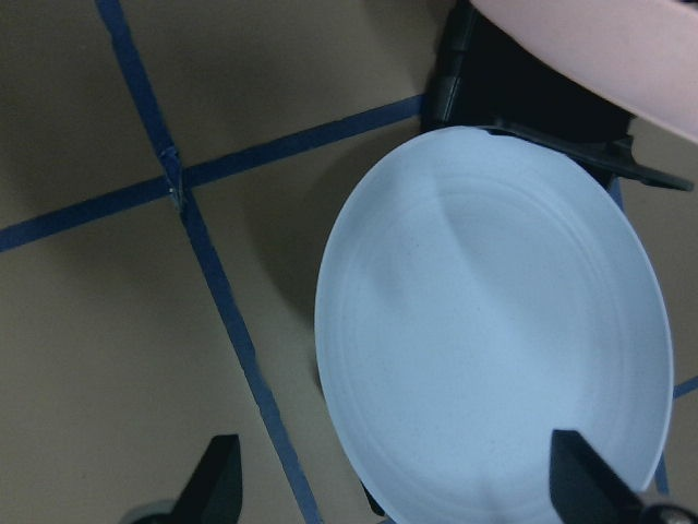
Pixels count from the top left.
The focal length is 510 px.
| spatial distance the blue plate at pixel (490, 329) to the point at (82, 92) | 23.1 centimetres |
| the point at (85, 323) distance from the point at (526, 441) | 23.5 centimetres |
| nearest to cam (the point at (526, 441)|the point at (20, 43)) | the point at (20, 43) |
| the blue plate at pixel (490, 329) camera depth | 27.0 centimetres |
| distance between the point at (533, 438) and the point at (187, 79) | 25.5 centimetres |
